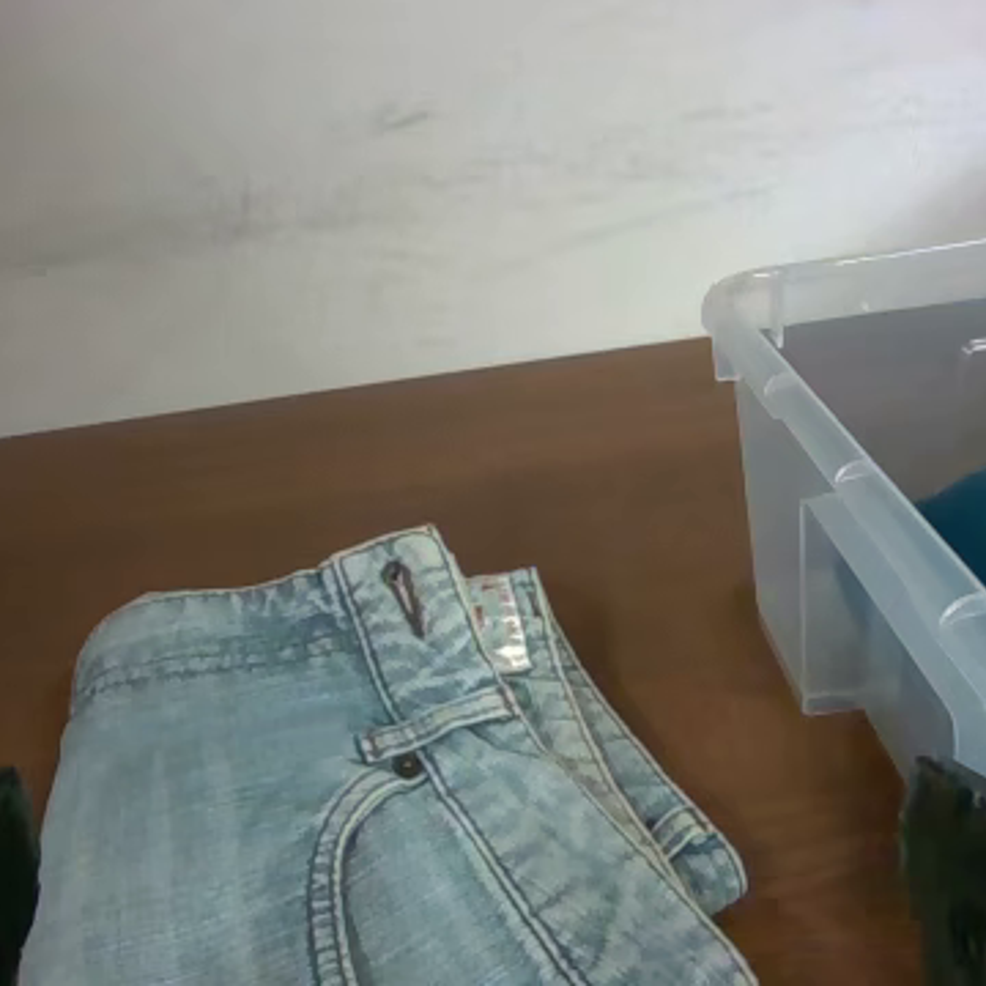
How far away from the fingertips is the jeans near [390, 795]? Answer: 7.2 inches
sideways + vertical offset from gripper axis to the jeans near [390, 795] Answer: left by 1.0 inches, down by 4.9 inches
